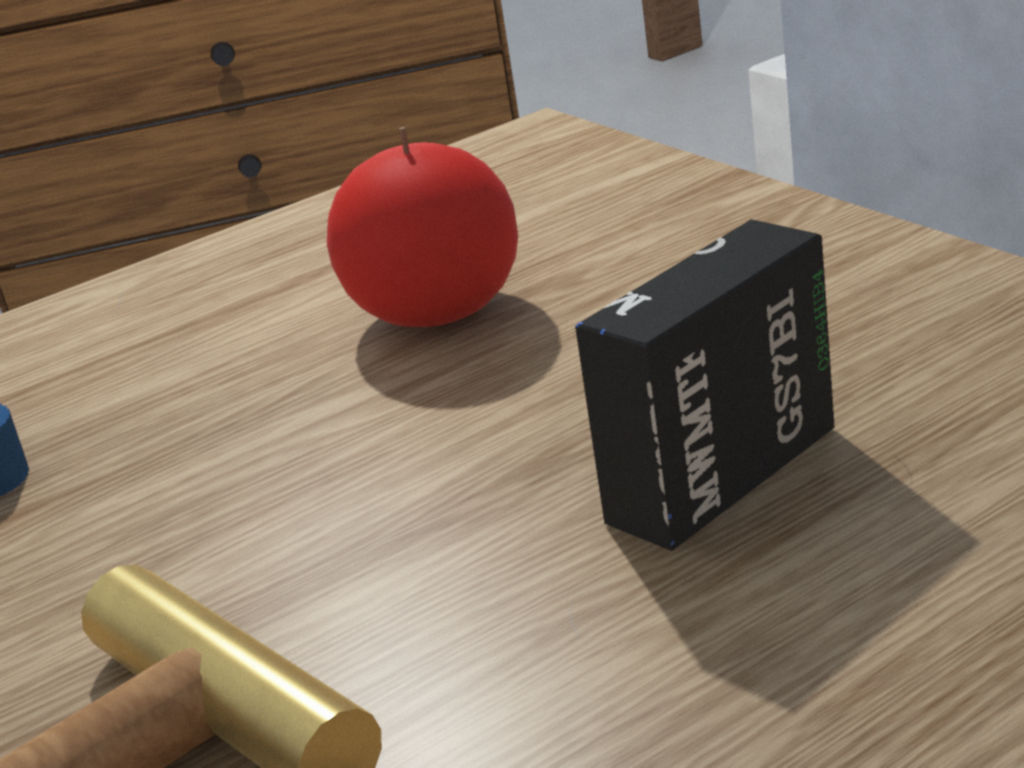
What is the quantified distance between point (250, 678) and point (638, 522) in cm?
13.4

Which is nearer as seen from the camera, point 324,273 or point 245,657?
point 245,657

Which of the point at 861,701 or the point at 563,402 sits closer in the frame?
the point at 861,701

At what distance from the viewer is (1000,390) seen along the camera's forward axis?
549 millimetres

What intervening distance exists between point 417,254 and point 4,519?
17.8 cm

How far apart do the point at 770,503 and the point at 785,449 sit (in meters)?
0.023

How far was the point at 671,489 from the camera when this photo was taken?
486 mm

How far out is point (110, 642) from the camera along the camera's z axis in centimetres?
47.1

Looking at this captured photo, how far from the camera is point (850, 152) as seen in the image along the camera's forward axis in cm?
96.7

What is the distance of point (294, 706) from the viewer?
0.415 meters

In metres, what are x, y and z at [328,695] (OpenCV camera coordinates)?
(-0.047, 0.080, 0.419)

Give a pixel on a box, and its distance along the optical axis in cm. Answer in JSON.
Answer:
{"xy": [707, 380], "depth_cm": 48.6}

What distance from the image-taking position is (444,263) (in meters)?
0.619

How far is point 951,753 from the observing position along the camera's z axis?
0.402 meters

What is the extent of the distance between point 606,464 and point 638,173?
0.995 feet

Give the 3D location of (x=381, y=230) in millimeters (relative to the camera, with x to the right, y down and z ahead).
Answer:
(-50, -58, 618)

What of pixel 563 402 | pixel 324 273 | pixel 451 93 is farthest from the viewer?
pixel 451 93

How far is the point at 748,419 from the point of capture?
19.92 inches
